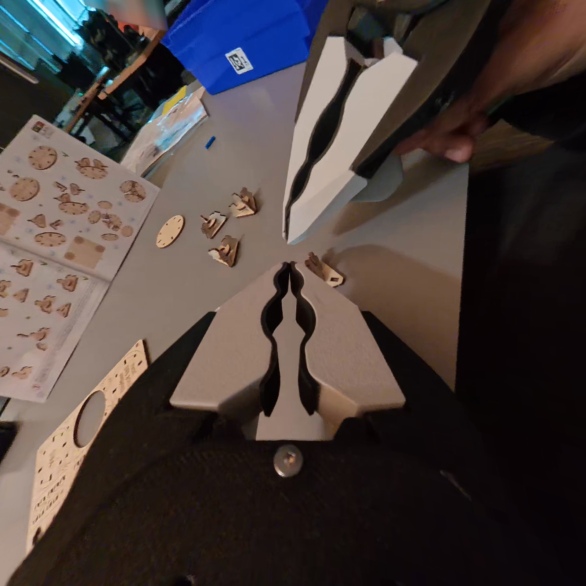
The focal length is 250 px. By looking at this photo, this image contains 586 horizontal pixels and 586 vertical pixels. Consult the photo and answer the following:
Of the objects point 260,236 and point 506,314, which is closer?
point 506,314

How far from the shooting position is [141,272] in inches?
13.34

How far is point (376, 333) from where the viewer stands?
8.8cm

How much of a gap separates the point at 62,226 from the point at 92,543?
17.49 inches

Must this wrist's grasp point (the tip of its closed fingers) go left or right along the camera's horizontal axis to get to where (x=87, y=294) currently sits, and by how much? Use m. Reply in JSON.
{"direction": "left", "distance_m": 0.299}

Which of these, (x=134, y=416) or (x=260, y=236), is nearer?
(x=134, y=416)

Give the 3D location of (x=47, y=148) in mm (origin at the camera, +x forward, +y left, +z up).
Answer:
(346, 346, 204)

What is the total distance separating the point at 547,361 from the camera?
0.372 feet

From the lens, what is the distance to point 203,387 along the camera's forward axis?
0.069m

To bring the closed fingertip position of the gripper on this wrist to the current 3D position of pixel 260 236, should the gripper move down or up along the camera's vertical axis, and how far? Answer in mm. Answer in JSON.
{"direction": "up", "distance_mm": 41}

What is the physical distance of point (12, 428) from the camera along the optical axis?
336 millimetres

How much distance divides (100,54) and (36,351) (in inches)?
102.22

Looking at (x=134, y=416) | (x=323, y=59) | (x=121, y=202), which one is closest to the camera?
(x=134, y=416)

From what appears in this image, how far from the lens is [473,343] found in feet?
0.419

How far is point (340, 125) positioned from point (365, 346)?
103 mm

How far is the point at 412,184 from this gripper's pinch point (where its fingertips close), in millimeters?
110

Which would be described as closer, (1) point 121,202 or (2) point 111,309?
(2) point 111,309

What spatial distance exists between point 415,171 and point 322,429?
0.188m

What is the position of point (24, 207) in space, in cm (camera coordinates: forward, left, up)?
(32.6, 35.6, 11.3)

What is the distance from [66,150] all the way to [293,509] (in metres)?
0.519

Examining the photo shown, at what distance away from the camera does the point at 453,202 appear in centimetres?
15.7

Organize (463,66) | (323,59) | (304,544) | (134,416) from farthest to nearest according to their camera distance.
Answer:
(323,59) → (463,66) → (134,416) → (304,544)

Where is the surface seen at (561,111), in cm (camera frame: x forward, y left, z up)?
(13.1, -14.3, 9.7)

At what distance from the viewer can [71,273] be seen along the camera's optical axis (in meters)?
0.348

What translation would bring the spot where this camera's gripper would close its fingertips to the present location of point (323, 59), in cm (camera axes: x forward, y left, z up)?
(-2.9, -1.5, 10.3)

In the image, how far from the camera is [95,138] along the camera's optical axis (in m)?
4.385

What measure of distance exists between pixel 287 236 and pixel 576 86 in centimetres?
16.7
